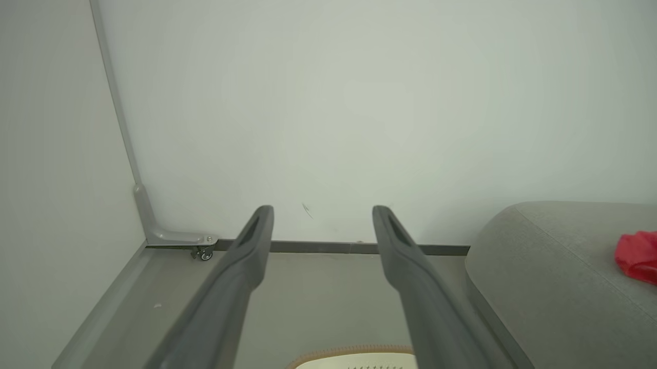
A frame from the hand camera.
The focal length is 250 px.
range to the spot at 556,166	31.5 in
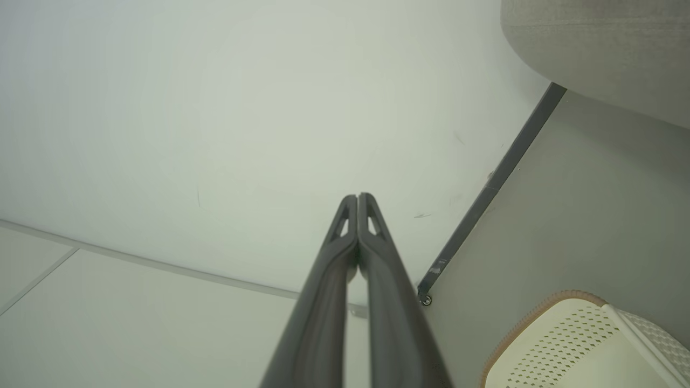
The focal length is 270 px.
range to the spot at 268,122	26.8 in
